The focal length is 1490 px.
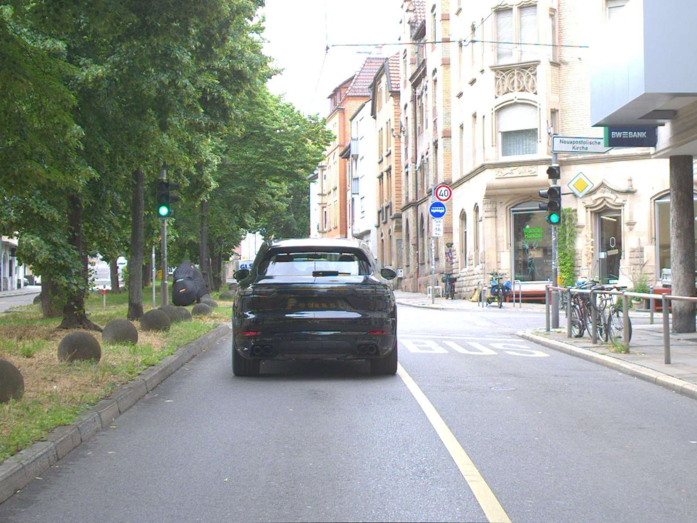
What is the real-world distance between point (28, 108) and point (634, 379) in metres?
8.03

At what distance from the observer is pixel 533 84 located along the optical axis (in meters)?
52.2

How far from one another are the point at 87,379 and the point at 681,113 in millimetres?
14761

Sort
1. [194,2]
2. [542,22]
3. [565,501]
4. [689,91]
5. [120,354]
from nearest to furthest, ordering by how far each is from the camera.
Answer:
[565,501] < [194,2] < [120,354] < [689,91] < [542,22]

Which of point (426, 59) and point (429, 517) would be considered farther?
point (426, 59)

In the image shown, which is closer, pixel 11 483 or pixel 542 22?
pixel 11 483

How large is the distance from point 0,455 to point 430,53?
225 ft

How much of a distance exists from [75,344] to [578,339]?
9.91 m

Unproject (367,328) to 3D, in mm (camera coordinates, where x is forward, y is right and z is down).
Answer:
(16756, 206, 746)

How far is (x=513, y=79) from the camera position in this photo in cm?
5270

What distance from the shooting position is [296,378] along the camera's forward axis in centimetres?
1773

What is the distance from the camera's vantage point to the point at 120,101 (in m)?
21.1

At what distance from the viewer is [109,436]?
12230mm

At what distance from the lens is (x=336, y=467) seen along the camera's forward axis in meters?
10.4

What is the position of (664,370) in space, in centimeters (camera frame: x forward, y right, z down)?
(1845, 392, 134)

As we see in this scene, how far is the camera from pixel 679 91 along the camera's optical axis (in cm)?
2292

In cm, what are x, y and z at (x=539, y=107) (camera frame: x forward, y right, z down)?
(5217, 671, -534)

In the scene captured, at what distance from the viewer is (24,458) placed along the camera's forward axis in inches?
385

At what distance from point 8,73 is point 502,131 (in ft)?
132

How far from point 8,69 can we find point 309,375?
6.11m

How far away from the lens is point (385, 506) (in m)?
8.79

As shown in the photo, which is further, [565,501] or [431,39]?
[431,39]

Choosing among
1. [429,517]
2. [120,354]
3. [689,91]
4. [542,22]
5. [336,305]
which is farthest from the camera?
[542,22]
